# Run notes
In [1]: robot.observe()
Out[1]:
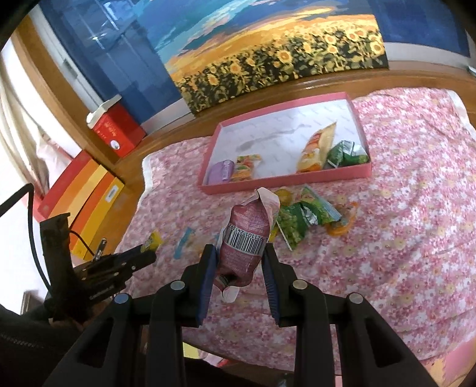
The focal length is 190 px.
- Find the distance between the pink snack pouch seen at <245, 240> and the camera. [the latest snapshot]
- 10.9 centimeters.
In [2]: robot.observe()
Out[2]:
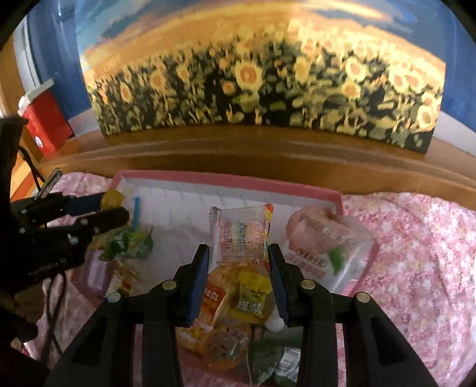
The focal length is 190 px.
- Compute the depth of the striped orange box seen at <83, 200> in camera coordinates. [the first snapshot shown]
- 54.5 centimeters.
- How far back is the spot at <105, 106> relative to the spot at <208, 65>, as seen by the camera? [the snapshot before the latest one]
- 12.2 centimeters.
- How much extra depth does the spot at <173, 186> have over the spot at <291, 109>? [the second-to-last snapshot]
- 5.9 centimeters.
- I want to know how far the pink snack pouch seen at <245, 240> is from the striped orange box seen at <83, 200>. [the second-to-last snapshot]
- 74.2 centimeters.
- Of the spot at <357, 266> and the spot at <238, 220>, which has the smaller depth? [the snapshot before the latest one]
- The spot at <238, 220>.
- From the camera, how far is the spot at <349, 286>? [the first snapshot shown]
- 14.5 centimeters.
